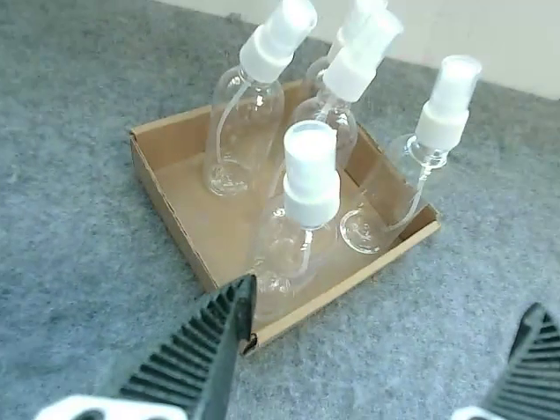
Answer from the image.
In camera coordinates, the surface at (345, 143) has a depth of 22.5cm.
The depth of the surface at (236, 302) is 10.8cm.
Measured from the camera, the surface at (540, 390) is 7.9cm away.
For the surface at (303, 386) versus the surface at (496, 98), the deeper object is the surface at (496, 98).
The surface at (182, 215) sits 27.6cm from the camera.
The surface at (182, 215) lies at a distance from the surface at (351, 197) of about 13.4cm.
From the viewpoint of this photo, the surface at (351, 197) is 32.0cm away.
